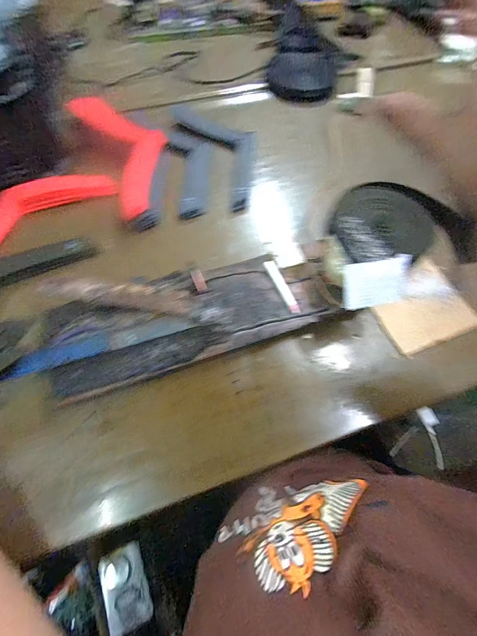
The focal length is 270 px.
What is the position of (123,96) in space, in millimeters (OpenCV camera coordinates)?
(-287, -556, 688)

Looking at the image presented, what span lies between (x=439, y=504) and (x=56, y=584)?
0.873 metres

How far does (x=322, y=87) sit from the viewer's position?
0.709m

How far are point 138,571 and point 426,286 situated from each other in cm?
91.7

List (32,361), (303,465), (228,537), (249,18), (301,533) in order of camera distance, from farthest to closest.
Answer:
(249,18), (303,465), (32,361), (228,537), (301,533)

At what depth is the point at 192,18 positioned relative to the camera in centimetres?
84.6

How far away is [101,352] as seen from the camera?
0.390 m

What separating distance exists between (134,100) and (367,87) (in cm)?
58.3

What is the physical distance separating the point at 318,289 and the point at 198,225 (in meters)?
0.280

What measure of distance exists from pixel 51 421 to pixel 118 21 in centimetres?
107.7

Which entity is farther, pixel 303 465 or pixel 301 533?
pixel 303 465

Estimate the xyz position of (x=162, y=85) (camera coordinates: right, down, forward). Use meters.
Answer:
(-0.200, -0.613, 0.726)

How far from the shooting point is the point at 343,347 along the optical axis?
0.451 meters

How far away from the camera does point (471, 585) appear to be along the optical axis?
0.167 m

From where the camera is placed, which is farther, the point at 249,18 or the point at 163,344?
the point at 249,18

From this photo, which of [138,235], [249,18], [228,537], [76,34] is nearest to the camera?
[228,537]

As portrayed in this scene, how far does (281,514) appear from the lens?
0.865 feet

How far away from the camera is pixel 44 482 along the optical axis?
35.7 centimetres

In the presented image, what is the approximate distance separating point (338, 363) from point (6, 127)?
0.727 m

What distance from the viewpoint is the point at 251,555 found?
9.08 inches

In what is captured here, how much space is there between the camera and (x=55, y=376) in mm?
385

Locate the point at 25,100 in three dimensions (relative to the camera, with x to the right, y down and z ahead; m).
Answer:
(-0.387, -0.396, 0.501)

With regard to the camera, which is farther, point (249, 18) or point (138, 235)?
point (249, 18)
